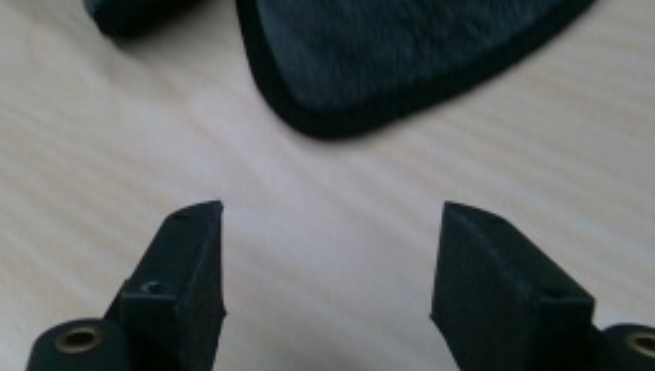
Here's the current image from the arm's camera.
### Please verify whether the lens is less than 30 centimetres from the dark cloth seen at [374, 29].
yep

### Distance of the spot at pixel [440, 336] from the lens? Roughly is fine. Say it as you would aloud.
fourteen centimetres

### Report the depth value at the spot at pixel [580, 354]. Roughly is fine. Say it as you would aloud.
seven centimetres

